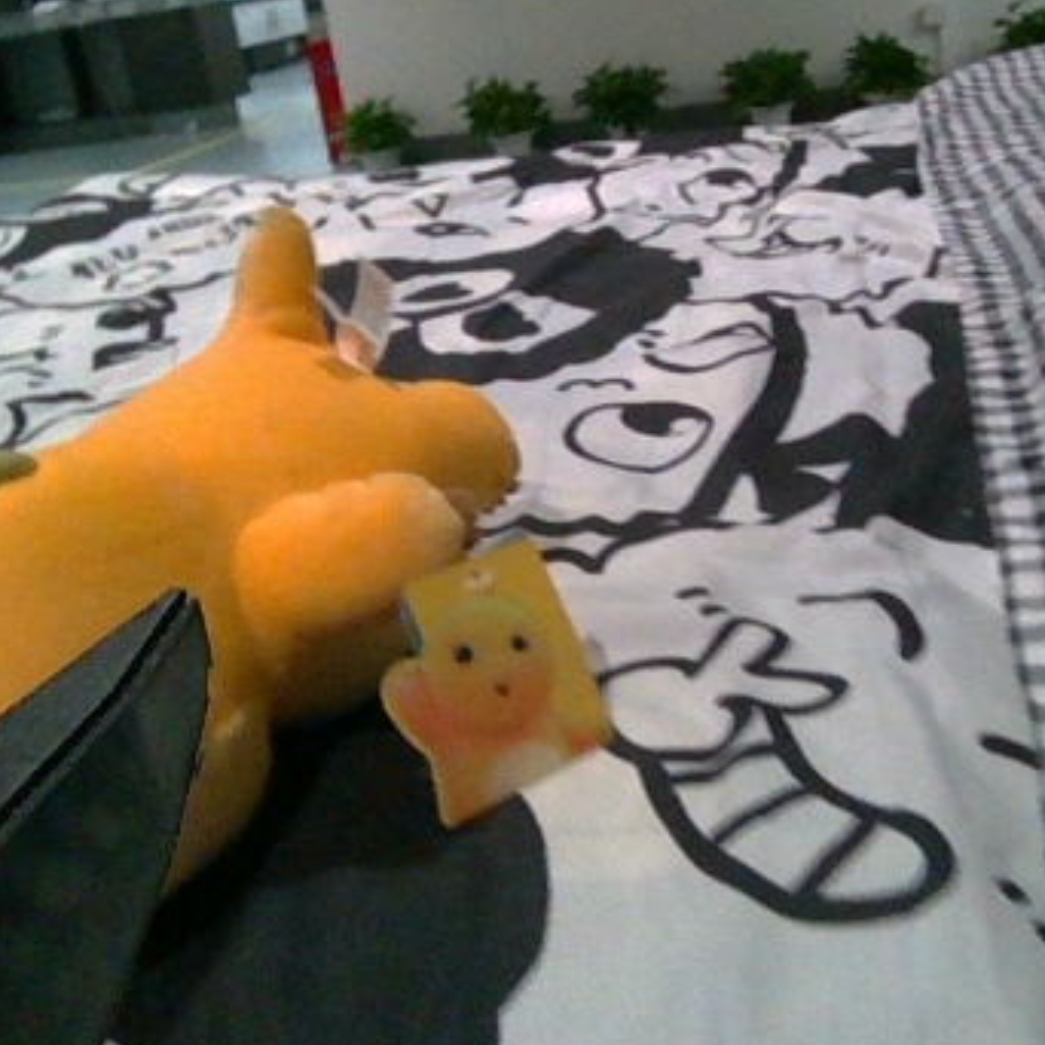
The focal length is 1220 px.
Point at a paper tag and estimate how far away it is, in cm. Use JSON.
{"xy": [493, 698], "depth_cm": 33.0}
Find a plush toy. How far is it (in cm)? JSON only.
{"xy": [276, 484], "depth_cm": 34.3}
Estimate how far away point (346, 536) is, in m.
0.328
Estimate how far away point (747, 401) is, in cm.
64.3
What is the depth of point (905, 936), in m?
0.277
